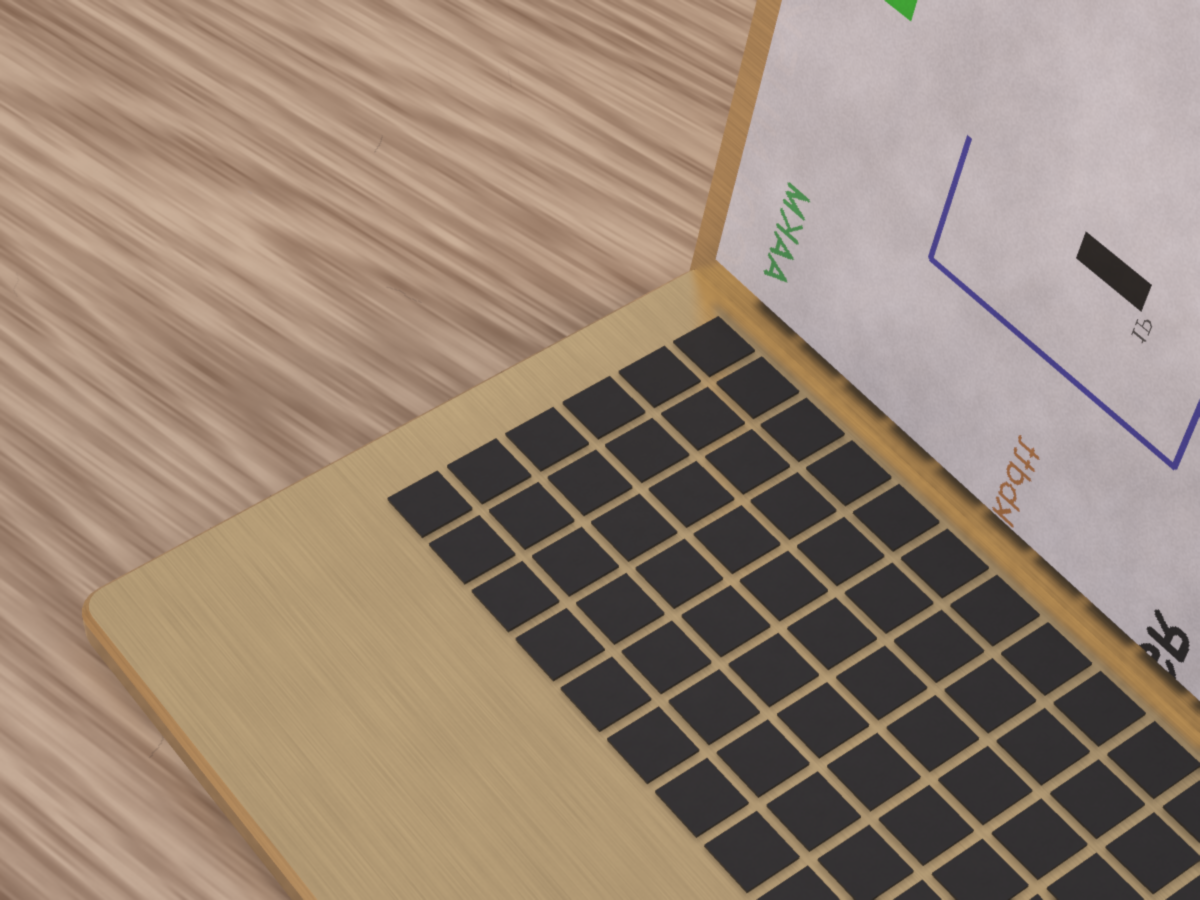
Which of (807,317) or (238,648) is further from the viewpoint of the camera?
(807,317)

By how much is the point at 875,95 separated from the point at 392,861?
0.225m

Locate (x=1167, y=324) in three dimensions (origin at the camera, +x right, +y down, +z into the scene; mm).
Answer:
(132, -29, 635)

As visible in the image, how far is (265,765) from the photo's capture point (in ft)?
2.167

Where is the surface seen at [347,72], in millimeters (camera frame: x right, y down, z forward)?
(-78, -116, 844)

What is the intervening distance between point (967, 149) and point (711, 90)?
0.184 meters

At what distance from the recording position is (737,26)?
0.861 metres

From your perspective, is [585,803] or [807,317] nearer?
[585,803]

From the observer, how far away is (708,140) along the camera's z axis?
82.6 centimetres

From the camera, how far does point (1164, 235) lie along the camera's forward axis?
0.628 meters

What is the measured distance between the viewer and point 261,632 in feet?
2.254

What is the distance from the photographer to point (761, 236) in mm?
744

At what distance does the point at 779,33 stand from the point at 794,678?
0.168 m

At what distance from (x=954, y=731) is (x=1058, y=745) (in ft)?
0.083

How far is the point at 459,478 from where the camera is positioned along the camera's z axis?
0.720m

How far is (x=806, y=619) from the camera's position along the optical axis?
2.265 feet

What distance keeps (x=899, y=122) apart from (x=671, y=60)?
0.176 m

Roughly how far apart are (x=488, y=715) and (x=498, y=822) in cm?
3.1

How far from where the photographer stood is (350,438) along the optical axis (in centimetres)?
74.6

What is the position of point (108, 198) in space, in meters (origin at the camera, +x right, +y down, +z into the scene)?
(-0.145, -0.074, 0.806)

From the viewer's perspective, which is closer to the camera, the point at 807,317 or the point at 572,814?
the point at 572,814
